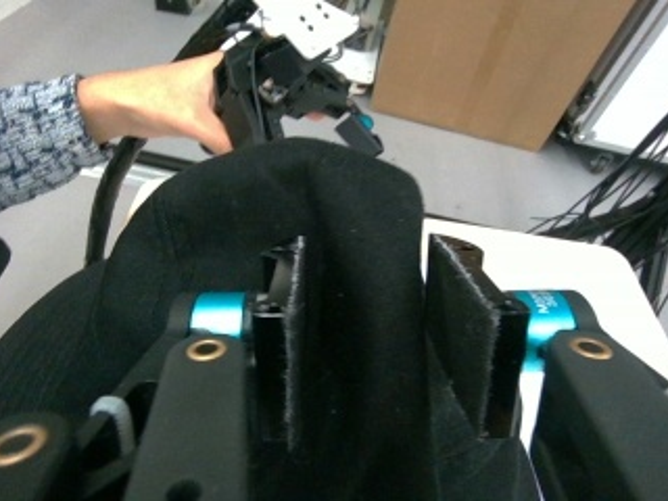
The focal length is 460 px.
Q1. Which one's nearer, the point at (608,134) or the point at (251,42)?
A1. the point at (251,42)

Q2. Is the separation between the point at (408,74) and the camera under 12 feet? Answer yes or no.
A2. yes

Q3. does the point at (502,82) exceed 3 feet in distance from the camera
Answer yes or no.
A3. yes

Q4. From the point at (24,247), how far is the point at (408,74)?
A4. approximately 4.8 feet

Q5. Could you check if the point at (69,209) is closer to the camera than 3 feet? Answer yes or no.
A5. no

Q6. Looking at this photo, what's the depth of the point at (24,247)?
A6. approximately 4.3 feet

